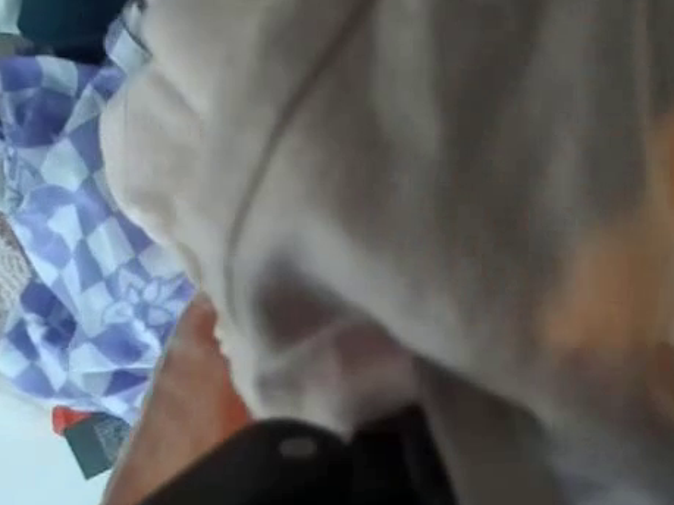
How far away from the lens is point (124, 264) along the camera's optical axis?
0.376 m

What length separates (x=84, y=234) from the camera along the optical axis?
0.379 m

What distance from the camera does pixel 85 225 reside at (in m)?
0.378

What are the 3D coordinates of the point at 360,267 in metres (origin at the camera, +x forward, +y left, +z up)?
(0.121, -0.003, -0.002)

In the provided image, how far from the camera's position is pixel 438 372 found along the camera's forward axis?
126 mm

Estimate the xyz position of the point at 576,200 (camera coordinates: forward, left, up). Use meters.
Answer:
(0.122, -0.027, 0.006)

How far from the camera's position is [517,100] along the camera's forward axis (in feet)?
0.403

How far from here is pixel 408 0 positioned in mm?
124

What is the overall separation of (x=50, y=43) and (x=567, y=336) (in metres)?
0.279

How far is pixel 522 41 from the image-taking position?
0.406 feet

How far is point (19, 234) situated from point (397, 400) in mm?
293

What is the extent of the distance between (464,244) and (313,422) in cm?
2.8

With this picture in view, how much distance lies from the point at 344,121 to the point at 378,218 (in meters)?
0.012

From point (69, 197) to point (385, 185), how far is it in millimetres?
275

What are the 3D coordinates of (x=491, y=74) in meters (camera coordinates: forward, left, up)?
(0.123, -0.018, 0.020)

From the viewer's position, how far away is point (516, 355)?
4.74 inches

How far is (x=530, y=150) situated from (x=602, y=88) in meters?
0.011

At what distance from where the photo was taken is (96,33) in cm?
35.7
